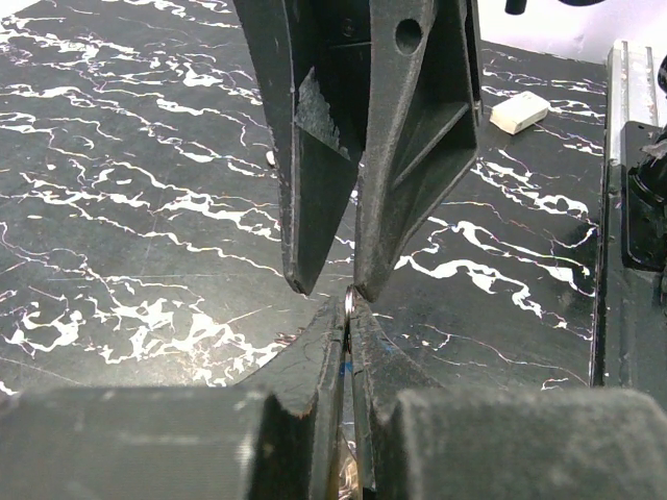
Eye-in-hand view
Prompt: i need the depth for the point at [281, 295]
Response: 310 mm

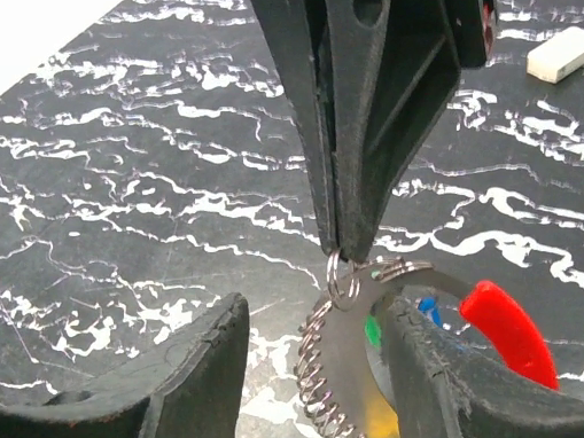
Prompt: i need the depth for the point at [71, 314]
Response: 360 mm

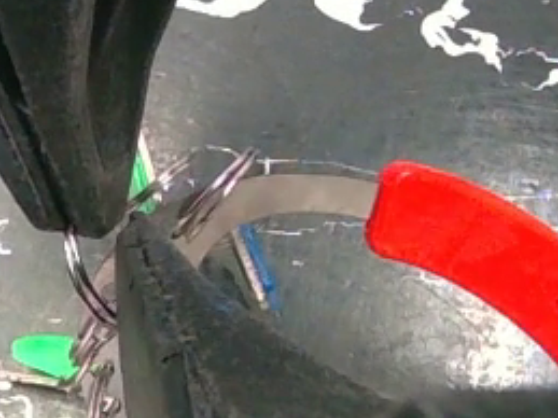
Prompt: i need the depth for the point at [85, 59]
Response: 110 mm

